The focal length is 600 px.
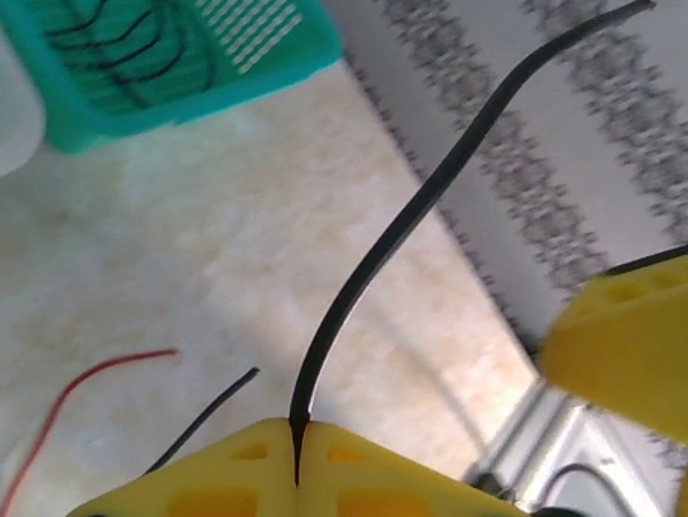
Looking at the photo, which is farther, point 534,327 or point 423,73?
point 534,327

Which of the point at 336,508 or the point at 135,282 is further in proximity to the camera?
the point at 135,282

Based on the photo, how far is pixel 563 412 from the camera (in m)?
0.70

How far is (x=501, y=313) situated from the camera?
763 millimetres

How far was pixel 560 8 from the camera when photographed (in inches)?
23.28

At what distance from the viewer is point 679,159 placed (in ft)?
1.93

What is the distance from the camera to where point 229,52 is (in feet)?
1.76

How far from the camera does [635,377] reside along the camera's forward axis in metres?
0.17

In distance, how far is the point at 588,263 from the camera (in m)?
0.68

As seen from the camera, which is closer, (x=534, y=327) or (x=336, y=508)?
(x=336, y=508)

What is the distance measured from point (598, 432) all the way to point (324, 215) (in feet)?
1.41

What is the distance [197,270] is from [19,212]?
0.13 meters

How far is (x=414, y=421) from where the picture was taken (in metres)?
0.55

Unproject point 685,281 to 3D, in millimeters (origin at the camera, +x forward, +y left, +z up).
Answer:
(168, -91, -6)

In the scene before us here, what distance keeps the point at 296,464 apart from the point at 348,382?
0.44 meters

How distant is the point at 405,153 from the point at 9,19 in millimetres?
515

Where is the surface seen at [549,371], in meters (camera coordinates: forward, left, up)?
(0.164, -0.054, -0.030)

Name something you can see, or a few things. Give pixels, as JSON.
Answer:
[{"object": "black cable", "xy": [423, 194]}]
